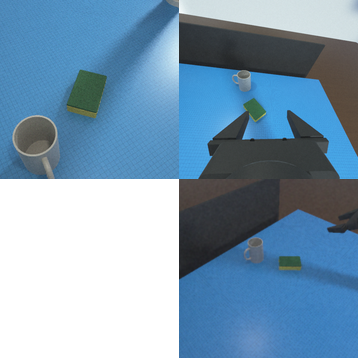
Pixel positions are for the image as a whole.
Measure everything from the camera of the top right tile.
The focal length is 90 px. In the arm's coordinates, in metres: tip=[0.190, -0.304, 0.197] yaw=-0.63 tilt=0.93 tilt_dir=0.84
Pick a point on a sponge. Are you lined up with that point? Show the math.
Sponge: pixel (254, 109)
Going straight down, the gripper lands at: (259, 141)
Gap right in the picture ~ -0.032 m
Gap up in the picture ~ 0.132 m
Picture right, in the arm's axes = (cos(yaw), sin(yaw)) = (cos(-0.63), sin(-0.63)) = (0.808, -0.589)
Picture up, in the arm's axes = (-sin(yaw), cos(yaw)) = (0.589, 0.808)
Move = gap right * picture right + gap up * picture up = -0.032 * (0.808, -0.589) + 0.132 * (0.589, 0.808) = (0.052, 0.126) m
New position = tip + move = (0.190, -0.304) + (0.052, 0.126) = (0.242, -0.178) m
Distance to move = sqrt(0.052**2 + 0.126**2) = 0.136 m
Lined up (within 0.02 m)? 0.136 >= 0.02, so no
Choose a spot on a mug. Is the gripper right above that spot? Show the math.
Mug: pixel (243, 82)
Going straight down, the gripper lands at: (259, 141)
Gap right in the picture ~ -0.105 m
Gap up in the picture ~ 0.265 m
Picture right, in the arm's axes = (cos(yaw), sin(yaw)) = (cos(-0.63), sin(-0.63)) = (0.808, -0.589)
Picture up, in the arm's axes = (-sin(yaw), cos(yaw)) = (0.589, 0.808)
Move = gap right * picture right + gap up * picture up = -0.105 * (0.808, -0.589) + 0.265 * (0.589, 0.808) = (0.071, 0.276) m
New position = tip + move = (0.190, -0.304) + (0.071, 0.276) = (0.261, -0.028) m
Distance to move = sqrt(0.071**2 + 0.276**2) = 0.285 m
Lined up (within 0.02 m)? 0.285 >= 0.02, so no
